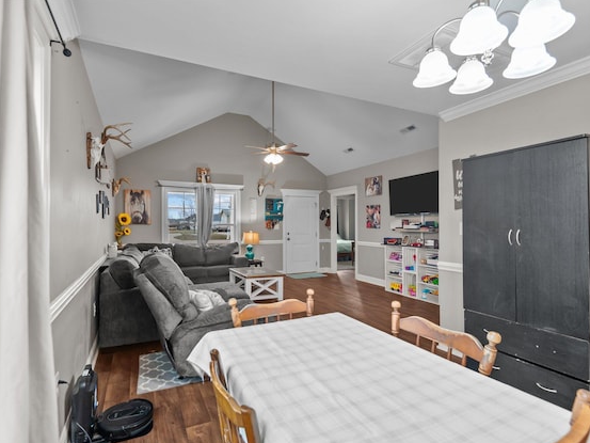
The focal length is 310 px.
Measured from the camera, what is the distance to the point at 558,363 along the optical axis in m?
2.11

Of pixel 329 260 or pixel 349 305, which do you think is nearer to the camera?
pixel 349 305

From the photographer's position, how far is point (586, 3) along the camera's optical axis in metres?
1.75

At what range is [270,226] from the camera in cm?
762

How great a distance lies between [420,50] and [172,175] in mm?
5611

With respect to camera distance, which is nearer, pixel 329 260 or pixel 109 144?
pixel 109 144

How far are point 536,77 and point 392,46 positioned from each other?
134cm

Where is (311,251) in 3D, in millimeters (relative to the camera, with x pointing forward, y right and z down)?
(8123, 402, 770)

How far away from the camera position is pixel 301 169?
8032 millimetres

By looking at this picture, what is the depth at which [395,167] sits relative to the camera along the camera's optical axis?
20.2ft

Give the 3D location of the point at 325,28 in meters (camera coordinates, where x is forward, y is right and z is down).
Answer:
(1.92, 0.19, -1.17)

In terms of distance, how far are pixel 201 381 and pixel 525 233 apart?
2733 millimetres

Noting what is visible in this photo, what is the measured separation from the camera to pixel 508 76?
135cm

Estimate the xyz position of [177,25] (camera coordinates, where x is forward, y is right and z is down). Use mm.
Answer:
(1891, -713, -1189)

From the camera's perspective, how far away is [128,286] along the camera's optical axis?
122 inches

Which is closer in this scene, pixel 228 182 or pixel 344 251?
pixel 228 182

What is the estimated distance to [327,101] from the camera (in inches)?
219

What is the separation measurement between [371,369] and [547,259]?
5.95 ft

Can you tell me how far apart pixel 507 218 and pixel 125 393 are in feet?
10.5

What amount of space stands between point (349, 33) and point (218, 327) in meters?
2.31

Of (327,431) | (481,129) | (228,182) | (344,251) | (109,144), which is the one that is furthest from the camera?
(344,251)

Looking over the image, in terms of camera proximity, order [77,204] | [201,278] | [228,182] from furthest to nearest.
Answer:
[228,182], [201,278], [77,204]

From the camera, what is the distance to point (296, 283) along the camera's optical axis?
6.65 m
